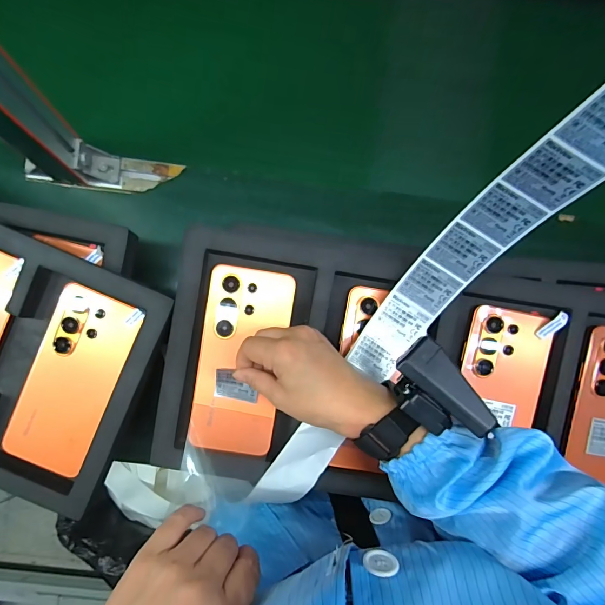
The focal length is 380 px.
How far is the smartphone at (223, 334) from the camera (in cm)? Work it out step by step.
Edge pixels: (254, 268), (226, 452)
Physical span across the line of sight ~ 17.1 cm
Apparent span = sqrt((254 - 226)**2 + (452 - 268)**2) = 186 px
Depth = focal length * physical span / apparent span = 380 * 17.1 / 186 = 34.9 cm
